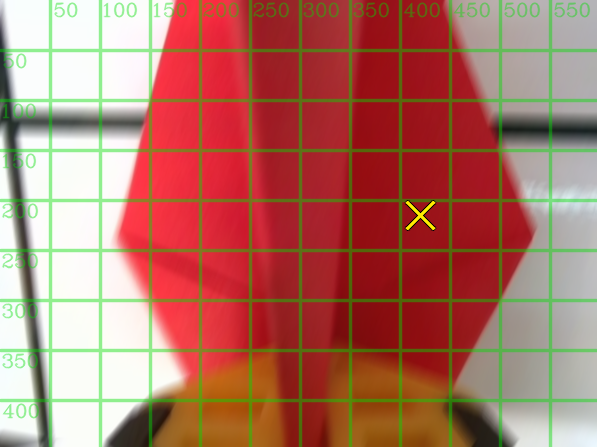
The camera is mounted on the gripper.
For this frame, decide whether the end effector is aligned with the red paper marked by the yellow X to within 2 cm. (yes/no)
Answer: No.
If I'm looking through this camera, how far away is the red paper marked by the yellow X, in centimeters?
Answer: Roughly 8.1 cm.
